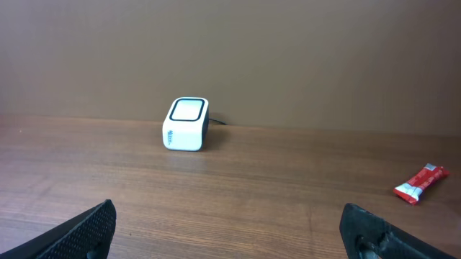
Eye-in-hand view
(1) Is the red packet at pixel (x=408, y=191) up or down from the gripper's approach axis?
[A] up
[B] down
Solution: [B] down
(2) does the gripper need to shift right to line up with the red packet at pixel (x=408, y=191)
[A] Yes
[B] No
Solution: [A] Yes
